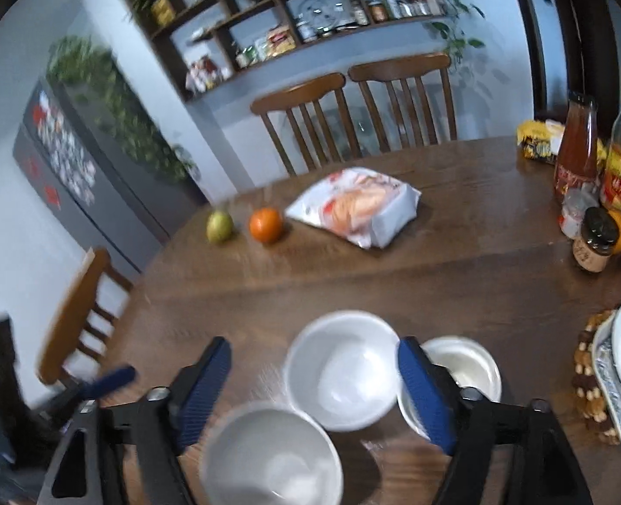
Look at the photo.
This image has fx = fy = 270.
Question: is the spot at (364, 118) more distant from the lens than the spot at (369, 399)
Reply YES or NO.
Answer: YES

Question: Between the spot at (332, 185) and the spot at (355, 454), how far is it? Report lengths in mm.
Answer: 426 mm

Question: the depth at the spot at (355, 454)? Report lengths in mm.
Answer: 196 mm

Question: Depth of the spot at (473, 149) from the viewer? Report lengths in mm.
Answer: 443 mm

Question: How far from the camera would you say the spot at (332, 185) is? Report lengths in mm.
Answer: 485 mm

Question: Give me the range from the camera to the spot at (364, 219). Report lengths in mm.
Answer: 333 mm

Question: Can you measure the spot at (205, 130) to the spot at (473, 149)? Report lengths in mm.
Answer: 1255 mm

Question: I need to know if the spot at (205, 130) is closer than 2000 mm to the camera. Reply YES or NO.
Answer: YES

